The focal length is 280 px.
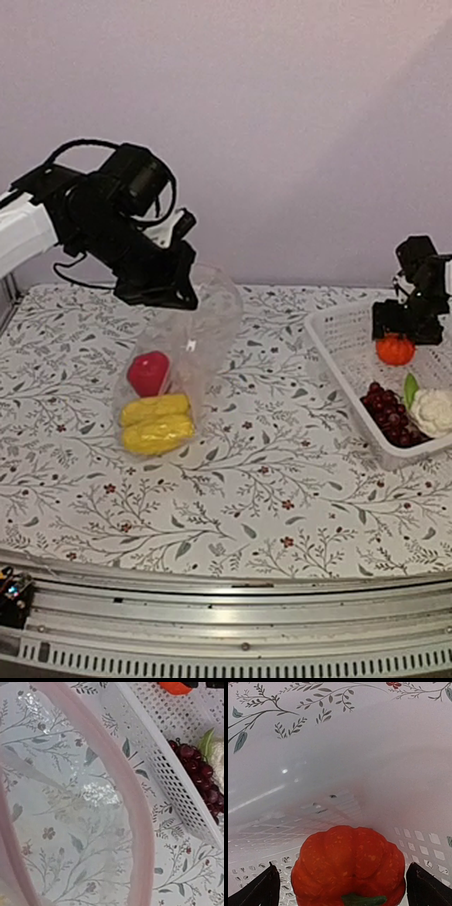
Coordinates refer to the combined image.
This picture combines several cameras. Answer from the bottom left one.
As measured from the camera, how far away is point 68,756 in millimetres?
372

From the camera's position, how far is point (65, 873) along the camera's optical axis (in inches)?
13.58

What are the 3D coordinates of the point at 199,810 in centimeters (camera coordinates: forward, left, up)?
(34.9, -11.2, -2.1)

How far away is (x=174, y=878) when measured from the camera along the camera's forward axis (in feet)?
1.46

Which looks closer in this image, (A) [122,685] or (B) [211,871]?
(A) [122,685]

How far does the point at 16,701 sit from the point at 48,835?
0.18 m

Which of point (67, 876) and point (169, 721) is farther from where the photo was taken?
point (169, 721)

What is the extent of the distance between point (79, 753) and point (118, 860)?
159mm

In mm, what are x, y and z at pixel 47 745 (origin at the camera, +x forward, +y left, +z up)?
(359, 84, 64)

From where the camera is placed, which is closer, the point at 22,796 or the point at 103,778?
the point at 22,796

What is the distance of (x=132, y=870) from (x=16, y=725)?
0.26 m

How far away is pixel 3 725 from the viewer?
0.34m

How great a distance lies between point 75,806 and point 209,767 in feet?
0.70

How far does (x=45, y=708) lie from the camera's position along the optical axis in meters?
0.36

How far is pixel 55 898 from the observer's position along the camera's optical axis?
1.092ft

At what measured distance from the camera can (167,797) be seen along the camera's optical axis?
1.447ft

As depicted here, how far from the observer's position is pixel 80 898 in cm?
34.8
